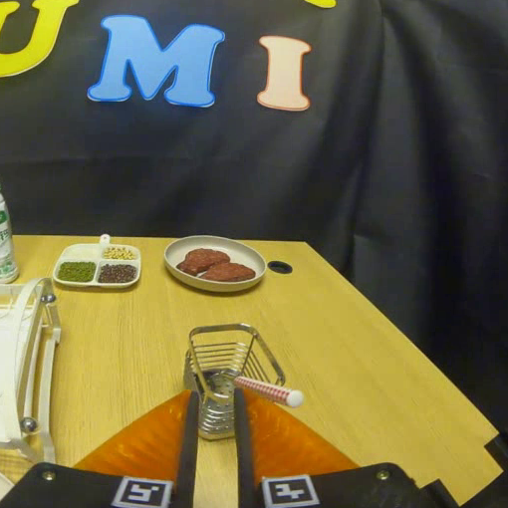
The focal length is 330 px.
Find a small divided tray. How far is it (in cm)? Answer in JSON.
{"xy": [99, 255], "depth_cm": 61.5}
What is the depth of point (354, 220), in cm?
103.6
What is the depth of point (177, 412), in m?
0.12
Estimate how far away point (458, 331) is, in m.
0.74
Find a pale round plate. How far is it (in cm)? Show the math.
Position in the image: (240, 252)
Edge pixels: (165, 263), (265, 263)
Size in the image = 265 - 165 = 100 px
Physical size: about 20.4 cm
Distance = focal length * physical size / size in the image = 330 * 20.4 / 100 = 67.3 cm
